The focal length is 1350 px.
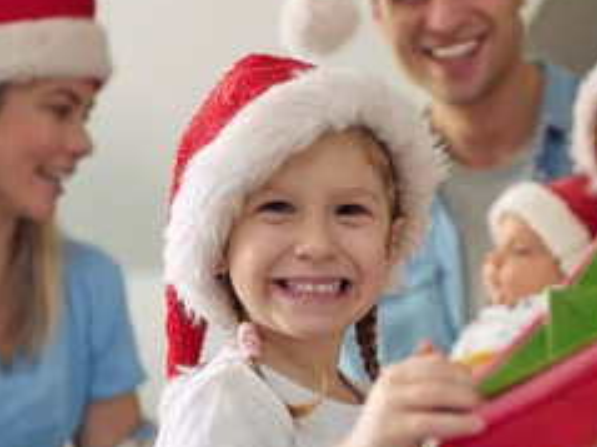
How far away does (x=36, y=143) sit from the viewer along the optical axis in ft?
6.28

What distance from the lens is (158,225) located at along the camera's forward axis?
4482 mm

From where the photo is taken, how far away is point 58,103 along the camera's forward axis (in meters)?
1.97

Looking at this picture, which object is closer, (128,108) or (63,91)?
(63,91)

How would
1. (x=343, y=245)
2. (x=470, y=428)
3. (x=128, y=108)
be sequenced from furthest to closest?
(x=128, y=108)
(x=343, y=245)
(x=470, y=428)

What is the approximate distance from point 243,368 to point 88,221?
353cm

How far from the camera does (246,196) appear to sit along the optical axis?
112cm

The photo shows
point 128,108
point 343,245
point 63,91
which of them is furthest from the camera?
point 128,108

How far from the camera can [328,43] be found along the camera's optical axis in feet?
7.64

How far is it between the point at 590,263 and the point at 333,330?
226 mm

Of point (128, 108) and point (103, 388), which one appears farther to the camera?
point (128, 108)

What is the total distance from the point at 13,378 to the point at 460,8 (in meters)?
0.93

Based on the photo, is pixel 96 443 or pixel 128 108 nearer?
pixel 96 443

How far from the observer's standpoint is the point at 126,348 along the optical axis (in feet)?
6.66

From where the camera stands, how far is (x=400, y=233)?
1.20 metres

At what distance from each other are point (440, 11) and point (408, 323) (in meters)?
0.51

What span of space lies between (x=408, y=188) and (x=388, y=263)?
7cm

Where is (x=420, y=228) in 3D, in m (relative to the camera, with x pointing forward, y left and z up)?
(1.21, -0.11, 0.00)

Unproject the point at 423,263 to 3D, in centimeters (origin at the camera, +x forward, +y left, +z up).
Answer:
(221, -21, -7)

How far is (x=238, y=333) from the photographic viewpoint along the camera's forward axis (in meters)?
1.12

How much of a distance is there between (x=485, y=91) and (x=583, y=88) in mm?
386

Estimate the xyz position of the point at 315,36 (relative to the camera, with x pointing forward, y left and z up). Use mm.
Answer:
(2318, -31, 316)

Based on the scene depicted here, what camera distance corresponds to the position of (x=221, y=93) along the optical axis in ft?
3.90
